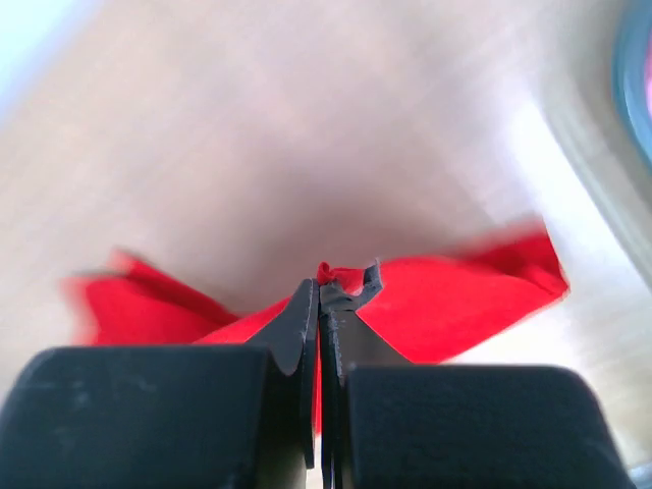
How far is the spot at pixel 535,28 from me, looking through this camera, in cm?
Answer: 33.6 cm.
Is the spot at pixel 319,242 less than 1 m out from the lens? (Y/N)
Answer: Y.
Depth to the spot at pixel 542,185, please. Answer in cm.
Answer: 35.6 cm.
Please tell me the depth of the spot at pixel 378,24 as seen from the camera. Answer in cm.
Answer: 37.3 cm.
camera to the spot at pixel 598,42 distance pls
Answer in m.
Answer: 0.325 m.
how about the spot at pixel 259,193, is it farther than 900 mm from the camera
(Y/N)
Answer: N.
